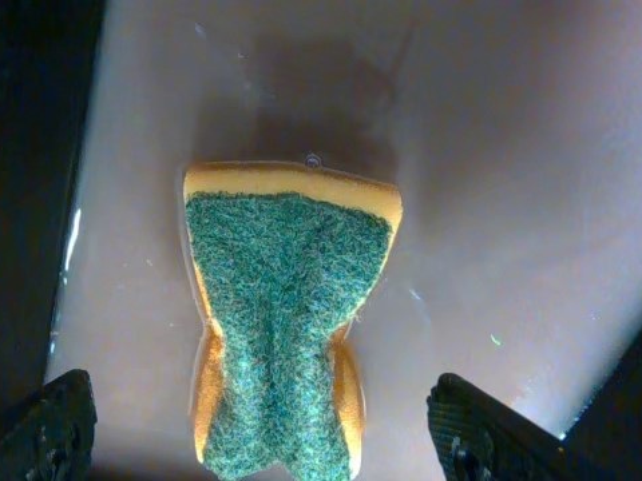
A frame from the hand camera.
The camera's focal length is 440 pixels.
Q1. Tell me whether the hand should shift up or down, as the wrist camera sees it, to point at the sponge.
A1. up

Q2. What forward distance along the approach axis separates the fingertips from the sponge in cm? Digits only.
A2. 2.7

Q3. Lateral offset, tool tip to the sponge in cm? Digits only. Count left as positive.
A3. -0.8

